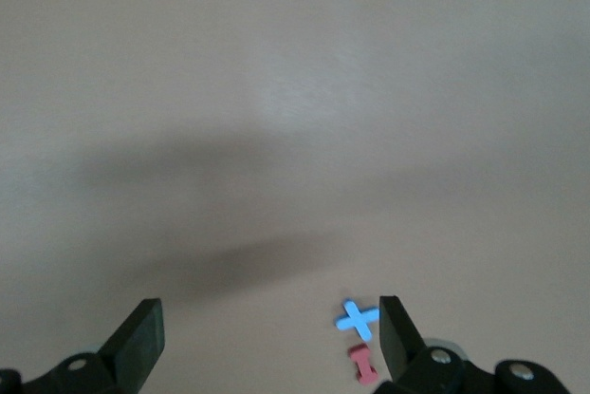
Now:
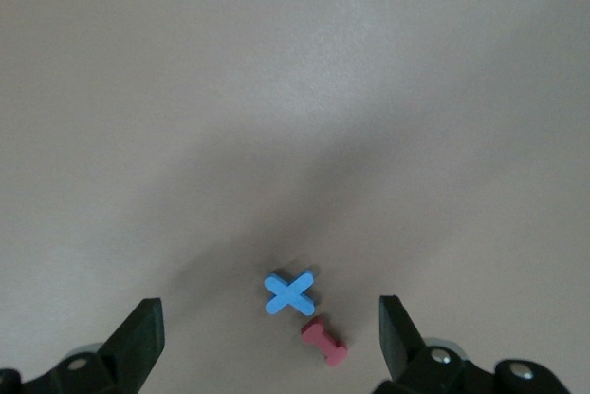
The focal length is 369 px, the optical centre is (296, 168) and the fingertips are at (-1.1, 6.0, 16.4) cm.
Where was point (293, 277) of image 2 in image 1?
[366, 308]
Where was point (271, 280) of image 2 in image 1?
[352, 304]
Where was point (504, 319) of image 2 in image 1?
out of view
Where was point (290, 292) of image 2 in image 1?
[360, 318]
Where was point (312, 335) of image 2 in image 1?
[360, 356]
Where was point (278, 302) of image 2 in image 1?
[347, 322]
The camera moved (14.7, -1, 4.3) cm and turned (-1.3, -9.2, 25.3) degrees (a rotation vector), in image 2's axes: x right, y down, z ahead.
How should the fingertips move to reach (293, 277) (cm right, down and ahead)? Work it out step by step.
Same point in image 1: (366, 308)
Lens distortion: small
Without the rotation = (366, 308) rotated by (1.3, 9.2, -25.3) degrees = (482, 248)
Disparity in x = 482 - 293 = 189 px
Pixels from centre = 482 - 296 = 186 px
Depth = (focal length · move right - pixels from centre · move ahead) / disparity = (369 · 14.7 - 186 · 4.3) / 189 = (5424.3 - 799.8) / 189 = 4624.5 / 189 = 24.5 cm
Right of the camera = (x - centre x) · depth / focal length = (293 - 296) · 24.5 / 369 = -0.2 cm
Down from the camera = (y - centre y) · depth / focal length = (277 - 168) · 24.5 / 369 = 7.2 cm
From the fingertips = (right, down, depth) - fingertips = (-0.2, 7.2, 24.5) - (-1.1, 6.0, 16.4) = (0.9, 1.2, 8.1) cm
Between the fingers? no
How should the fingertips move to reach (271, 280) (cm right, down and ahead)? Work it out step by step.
Same point in image 1: (352, 304)
Lens distortion: small
Without the rotation = (352, 304) rotated by (1.3, 9.2, -25.3) degrees = (466, 250)
Disparity in x = 466 - 271 = 195 px
Pixels from centre = 466 - 296 = 170 px
Depth = (focal length · move right - pixels from centre · move ahead) / disparity = (369 · 14.7 - 170 · 4.3) / 195 = (5424.3 - 731) / 195 = 4693.3 / 195 = 24.1 cm
Right of the camera = (x - centre x) · depth / focal length = (271 - 296) · 24.1 / 369 = -1.6 cm
Down from the camera = (y - centre y) · depth / focal length = (280 - 168) · 24.1 / 369 = 7.3 cm
From the fingertips = (right, down, depth) - fingertips = (-1.6, 7.3, 24.1) - (-1.1, 6.0, 16.4) = (-0.5, 1.3, 7.7) cm
Between the fingers? no
